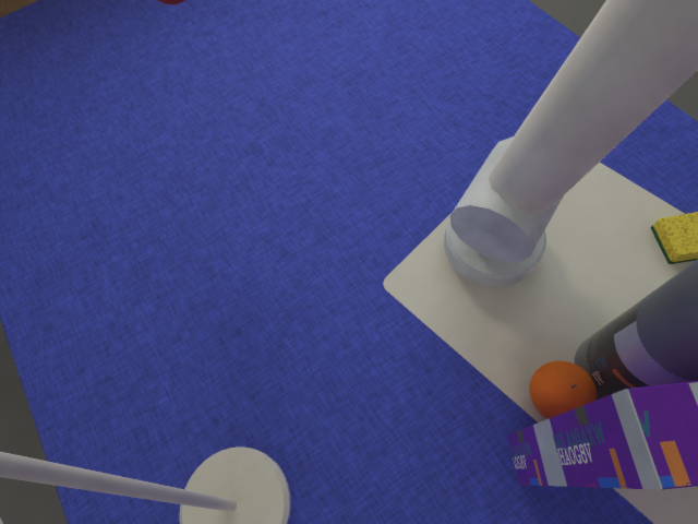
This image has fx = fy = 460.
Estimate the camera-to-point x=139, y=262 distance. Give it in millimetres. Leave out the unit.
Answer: 661
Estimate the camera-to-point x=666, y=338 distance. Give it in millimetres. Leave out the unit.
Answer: 372
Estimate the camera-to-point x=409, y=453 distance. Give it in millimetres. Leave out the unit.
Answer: 526
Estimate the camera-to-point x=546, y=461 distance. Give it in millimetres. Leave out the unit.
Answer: 405
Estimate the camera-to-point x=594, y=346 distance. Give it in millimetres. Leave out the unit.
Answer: 498
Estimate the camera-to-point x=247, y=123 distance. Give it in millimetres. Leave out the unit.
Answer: 756
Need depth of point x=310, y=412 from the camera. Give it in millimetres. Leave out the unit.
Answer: 554
